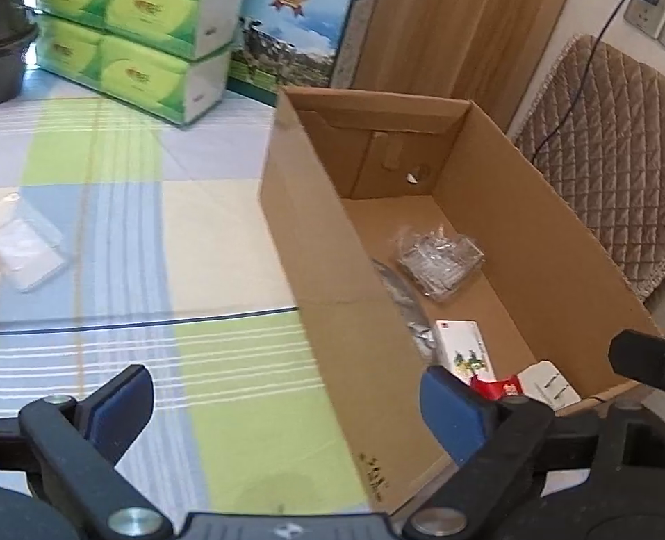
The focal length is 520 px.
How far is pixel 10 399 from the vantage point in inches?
12.03

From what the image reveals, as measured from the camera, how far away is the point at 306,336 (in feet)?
1.37

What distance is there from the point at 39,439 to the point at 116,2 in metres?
0.56

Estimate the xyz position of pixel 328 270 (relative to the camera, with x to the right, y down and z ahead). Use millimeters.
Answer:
(-3, 0, 361)

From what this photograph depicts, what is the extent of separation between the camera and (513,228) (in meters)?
0.48

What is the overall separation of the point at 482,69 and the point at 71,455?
0.99 meters

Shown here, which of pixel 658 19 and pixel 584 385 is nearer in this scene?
pixel 584 385

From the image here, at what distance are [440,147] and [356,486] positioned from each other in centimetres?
36.0

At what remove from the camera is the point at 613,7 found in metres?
0.76

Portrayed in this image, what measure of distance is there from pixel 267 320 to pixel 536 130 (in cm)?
70.9

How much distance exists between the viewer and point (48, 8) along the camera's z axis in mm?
520

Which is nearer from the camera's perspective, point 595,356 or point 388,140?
point 595,356

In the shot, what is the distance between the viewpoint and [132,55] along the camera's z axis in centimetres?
52.3

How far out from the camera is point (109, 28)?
0.51m

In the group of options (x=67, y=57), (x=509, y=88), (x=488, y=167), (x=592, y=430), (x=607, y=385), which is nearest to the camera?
(x=592, y=430)

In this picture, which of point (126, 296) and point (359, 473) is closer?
point (359, 473)

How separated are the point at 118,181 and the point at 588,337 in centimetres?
46.4

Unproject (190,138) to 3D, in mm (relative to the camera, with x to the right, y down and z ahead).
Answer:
(-160, -149, 561)

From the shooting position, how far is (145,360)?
0.36 m

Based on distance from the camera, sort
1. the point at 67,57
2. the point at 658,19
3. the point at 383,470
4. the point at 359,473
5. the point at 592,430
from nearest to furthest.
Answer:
the point at 592,430 → the point at 383,470 → the point at 359,473 → the point at 67,57 → the point at 658,19

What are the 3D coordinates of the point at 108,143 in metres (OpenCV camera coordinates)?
(-0.244, -0.138, 0.519)

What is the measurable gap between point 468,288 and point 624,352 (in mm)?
318

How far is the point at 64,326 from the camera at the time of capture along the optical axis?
0.36m
